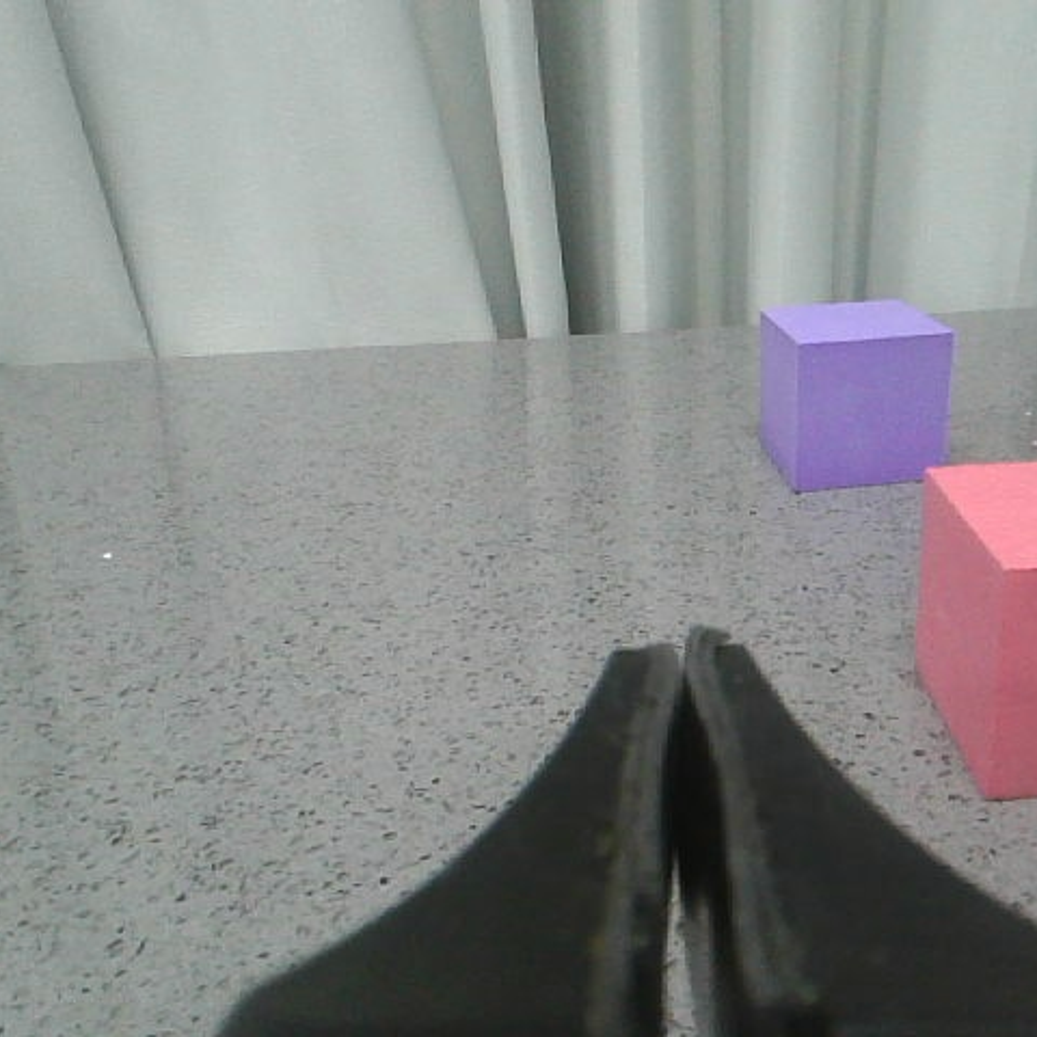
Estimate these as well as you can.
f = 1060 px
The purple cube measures eight centimetres across.
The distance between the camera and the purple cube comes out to forty centimetres.
